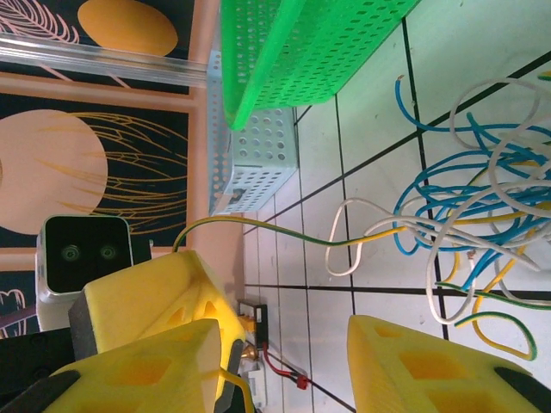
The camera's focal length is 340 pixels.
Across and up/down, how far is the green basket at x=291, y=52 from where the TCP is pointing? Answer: Right 0.8 cm, up 6.6 cm.
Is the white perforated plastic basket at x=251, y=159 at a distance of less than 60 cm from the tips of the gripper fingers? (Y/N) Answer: Y.
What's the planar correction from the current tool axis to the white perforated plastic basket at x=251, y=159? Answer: Left 3.0 cm, down 4.9 cm.
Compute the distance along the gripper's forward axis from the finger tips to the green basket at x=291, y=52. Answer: ~18.0 cm.
